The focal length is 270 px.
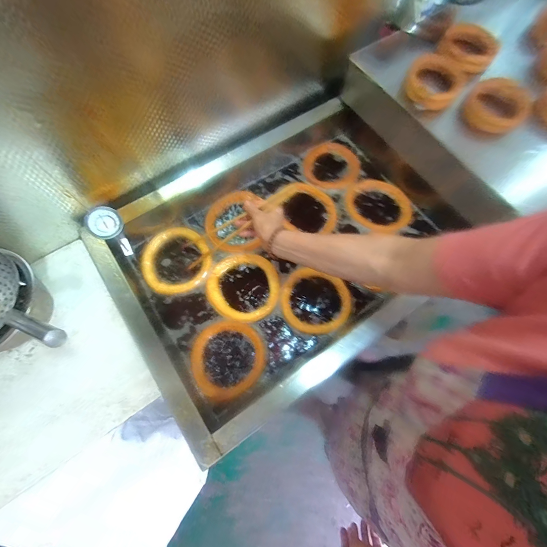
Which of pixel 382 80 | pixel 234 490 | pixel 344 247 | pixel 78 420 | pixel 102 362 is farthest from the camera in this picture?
pixel 234 490

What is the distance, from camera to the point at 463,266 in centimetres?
28.7

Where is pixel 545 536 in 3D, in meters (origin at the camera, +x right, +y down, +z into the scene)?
(0.169, 0.164, 0.166)

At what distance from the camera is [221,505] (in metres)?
1.111

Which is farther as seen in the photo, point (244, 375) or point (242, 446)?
point (242, 446)

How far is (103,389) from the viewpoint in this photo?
1.793 ft

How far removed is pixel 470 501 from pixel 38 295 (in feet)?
2.363

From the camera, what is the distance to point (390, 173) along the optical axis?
0.751m

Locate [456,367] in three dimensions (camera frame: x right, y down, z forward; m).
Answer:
(0.181, 0.093, 0.263)

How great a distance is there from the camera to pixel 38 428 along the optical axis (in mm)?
503

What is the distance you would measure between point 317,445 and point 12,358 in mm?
1164

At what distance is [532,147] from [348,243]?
112.8cm

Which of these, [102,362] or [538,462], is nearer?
[538,462]

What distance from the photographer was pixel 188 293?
2.143 feet

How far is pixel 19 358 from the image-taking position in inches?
22.42

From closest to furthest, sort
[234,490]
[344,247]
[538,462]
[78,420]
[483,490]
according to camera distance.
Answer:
[538,462] → [483,490] → [344,247] → [78,420] → [234,490]

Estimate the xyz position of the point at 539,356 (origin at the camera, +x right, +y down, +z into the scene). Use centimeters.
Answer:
(20.5, 6.4, 20.6)

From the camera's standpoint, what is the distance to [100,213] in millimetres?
428

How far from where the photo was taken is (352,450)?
54.5cm

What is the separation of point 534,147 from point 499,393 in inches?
49.56

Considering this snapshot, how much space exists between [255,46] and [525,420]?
945 mm

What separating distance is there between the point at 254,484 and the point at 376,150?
1367mm
